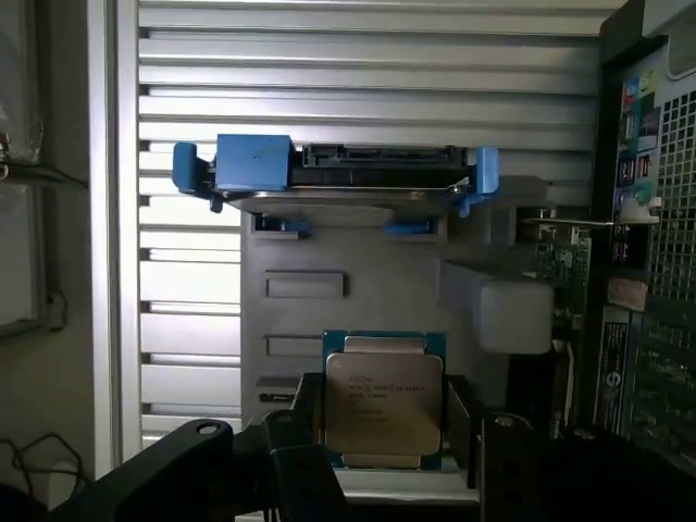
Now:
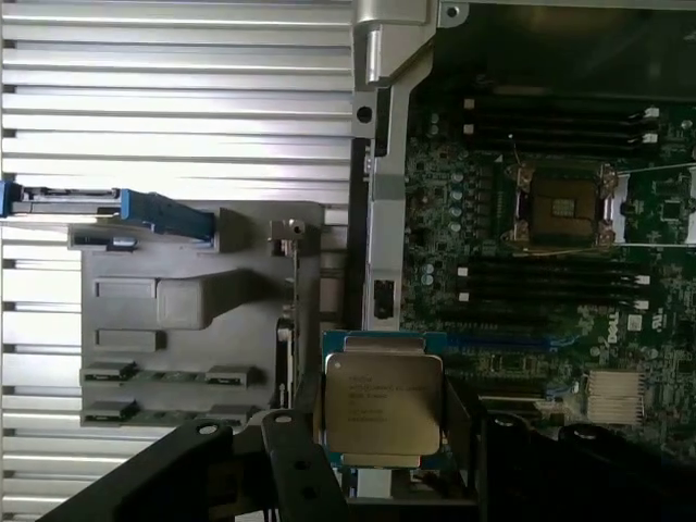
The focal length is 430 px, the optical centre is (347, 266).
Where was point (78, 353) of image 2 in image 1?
[237, 365]
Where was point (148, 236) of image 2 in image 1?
[333, 219]
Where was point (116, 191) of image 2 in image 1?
[456, 152]
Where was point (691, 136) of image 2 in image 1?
out of view
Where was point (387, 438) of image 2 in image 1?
moved
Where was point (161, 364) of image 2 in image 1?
hidden
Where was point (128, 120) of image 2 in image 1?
[300, 72]
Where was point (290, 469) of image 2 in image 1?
on the gripper
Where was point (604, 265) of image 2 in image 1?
out of view
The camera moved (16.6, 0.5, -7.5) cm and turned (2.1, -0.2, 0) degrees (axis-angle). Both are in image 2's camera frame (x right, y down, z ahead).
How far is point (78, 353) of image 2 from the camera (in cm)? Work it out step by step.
Same point in image 1: (237, 365)
Lens distortion: small
With the camera's turn undone = (237, 365) rotated by (-2.1, 0.2, 0) degrees = (238, 382)
Parallax in x = 238 − 78 = 160 px
Pixels from centre = 238 − 347 = -109 px
Depth = (focal length × move right − pixels from centre × move ahead) ÷ parallax = (430 × 16.6 − (-109) × (-7.5)) ÷ 160 = (7138 − 817.5) ÷ 160 = 6320.5 ÷ 160 = 39.5 cm
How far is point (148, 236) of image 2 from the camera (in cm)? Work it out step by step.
Same point in image 1: (333, 219)
Lens distortion: small
With the camera's turn undone = (333, 219) rotated by (-2.1, 0.2, 0) degrees = (335, 235)
Parallax in x = 335 − 148 = 187 px
Pixels from centre = 335 − 347 = -12 px
Depth = (focal length × move right − pixels from centre × move ahead) ÷ parallax = (430 × 16.6 − (-12) × (-7.5)) ÷ 187 = (7138 − 90) ÷ 187 = 7048 ÷ 187 = 37.7 cm
